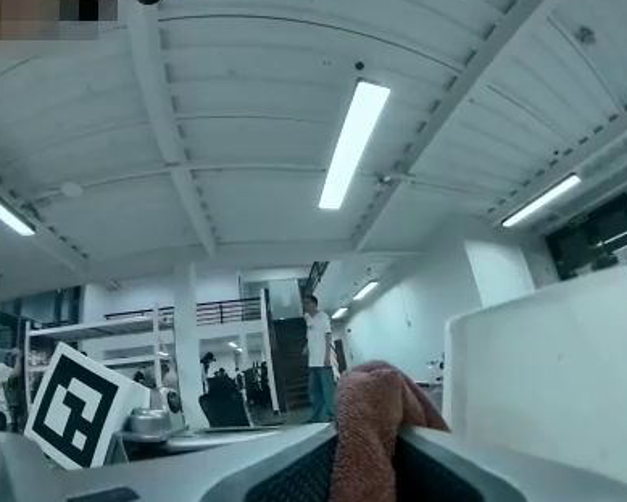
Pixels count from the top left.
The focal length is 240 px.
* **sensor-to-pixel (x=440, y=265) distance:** 3.33 metres
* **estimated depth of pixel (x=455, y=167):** 2.41 metres
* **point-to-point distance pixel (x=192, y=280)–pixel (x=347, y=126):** 2.64 metres
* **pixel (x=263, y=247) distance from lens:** 3.43 metres
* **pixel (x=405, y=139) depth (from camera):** 2.10 metres
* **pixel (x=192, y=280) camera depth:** 3.13 metres
